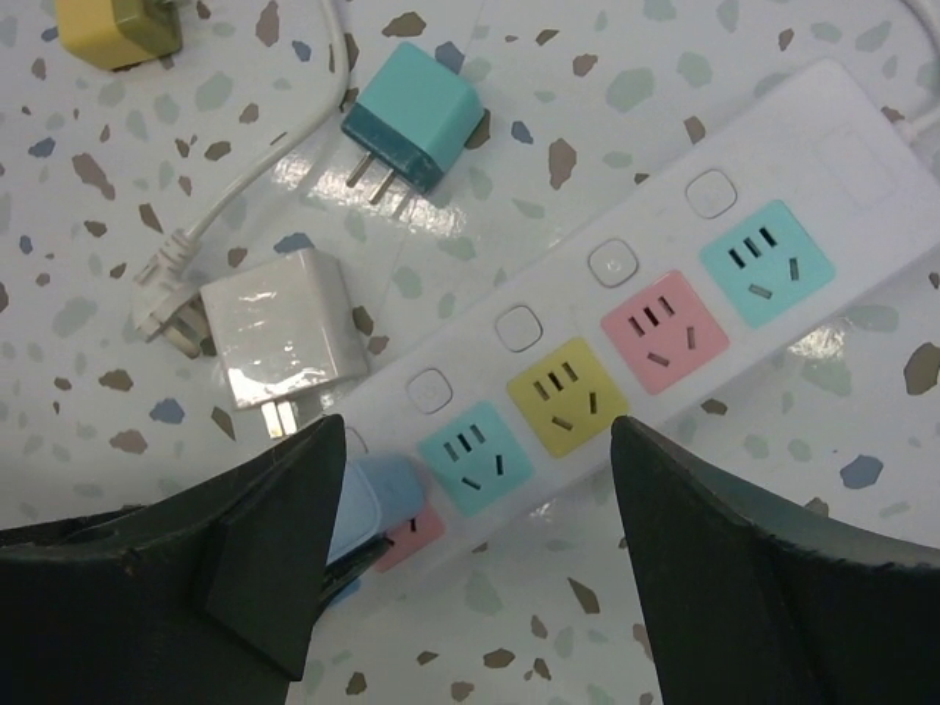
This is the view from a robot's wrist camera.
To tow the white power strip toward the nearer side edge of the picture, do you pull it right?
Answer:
Yes
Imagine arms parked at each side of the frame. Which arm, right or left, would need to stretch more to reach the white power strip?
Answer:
Left
